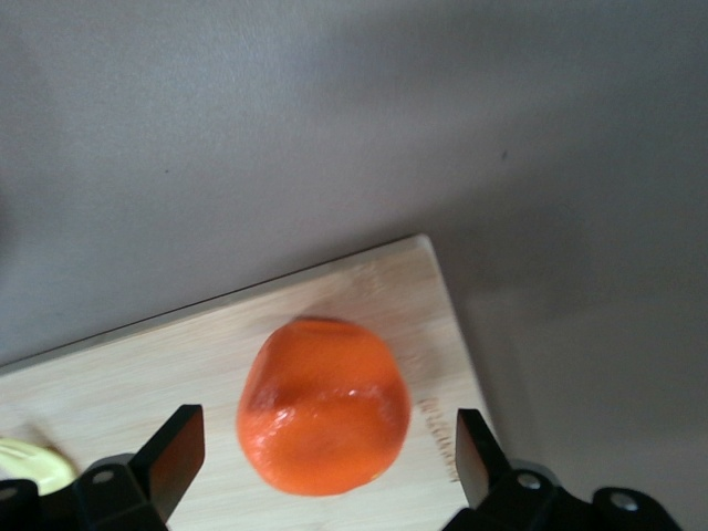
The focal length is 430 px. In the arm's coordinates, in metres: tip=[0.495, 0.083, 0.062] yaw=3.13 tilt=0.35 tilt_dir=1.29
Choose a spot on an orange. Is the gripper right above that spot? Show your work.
Orange: at (324, 406)
Where the gripper would land: (330, 432)
Offset right in the image ≈ -0.002 m
Offset up in the image ≈ 0.011 m
Image right, in the arm's axes = (cos(yaw), sin(yaw)) = (cos(3.13), sin(3.13)) = (-1.000, 0.012)
Image up, in the arm's axes = (-sin(yaw), cos(yaw)) = (-0.012, -1.000)
Move = offset right × image right + offset up × image up = -0.002 × (-1.000, 0.012) + 0.011 × (-0.012, -1.000) = (0.002, -0.011) m
Target = tip + move = (0.495, 0.083) + (0.002, -0.011) = (0.497, 0.072) m
Distance to move = √(0.002² + (-0.011)²) = 0.011 m
Lined up (within 0.02 m)? 0.011 < 0.02, so yes
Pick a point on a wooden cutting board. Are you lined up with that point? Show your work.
Wooden cutting board: at (166, 371)
Where the gripper would land: (330, 432)
Offset right in the image ≈ -0.099 m
Offset up in the image ≈ -0.018 m (measured parallel to the ground, though from here the point appears above the landing spot)
Image right, in the arm's axes = (cos(yaw), sin(yaw)) = (cos(3.13), sin(3.13)) = (-1.000, 0.012)
Image up, in the arm's axes = (-sin(yaw), cos(yaw)) = (-0.012, -1.000)
Move = offset right × image right + offset up × image up = -0.099 × (-1.000, 0.012) + (-0.018) × (-0.012, -1.000) = (0.099, 0.017) m
Target = tip + move = (0.495, 0.083) + (0.099, 0.017) = (0.594, 0.100) m
Distance to move = √(0.099² + 0.017²) = 0.100 m
Lined up (within 0.02 m)? 0.100 ≥ 0.02, so no
